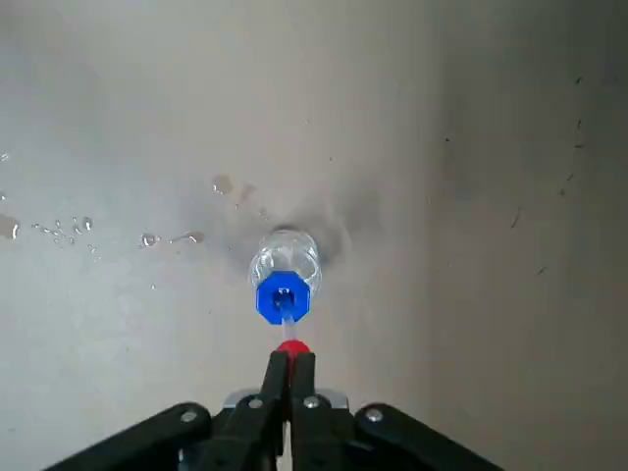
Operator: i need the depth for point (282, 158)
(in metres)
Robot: 0.329 metres
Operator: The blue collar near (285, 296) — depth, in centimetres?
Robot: 24.7 centimetres
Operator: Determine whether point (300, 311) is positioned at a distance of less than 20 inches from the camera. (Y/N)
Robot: Y
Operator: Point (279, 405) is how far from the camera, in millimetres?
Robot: 115 millimetres
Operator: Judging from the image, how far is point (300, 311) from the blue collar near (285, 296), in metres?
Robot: 0.014 metres
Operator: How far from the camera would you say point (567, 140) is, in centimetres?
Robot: 33.3 centimetres
